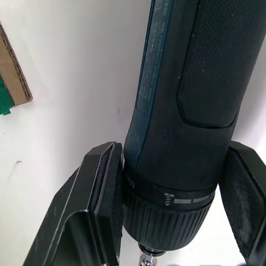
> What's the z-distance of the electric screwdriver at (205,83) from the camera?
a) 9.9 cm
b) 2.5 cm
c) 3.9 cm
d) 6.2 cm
d) 6.2 cm
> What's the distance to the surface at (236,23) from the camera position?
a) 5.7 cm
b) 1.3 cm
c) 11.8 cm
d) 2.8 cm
a) 5.7 cm
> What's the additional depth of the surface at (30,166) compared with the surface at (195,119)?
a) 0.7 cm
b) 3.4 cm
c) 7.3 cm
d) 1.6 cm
c) 7.3 cm
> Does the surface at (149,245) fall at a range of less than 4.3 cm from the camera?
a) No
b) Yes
a) No
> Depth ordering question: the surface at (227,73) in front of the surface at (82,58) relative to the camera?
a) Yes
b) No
a) Yes
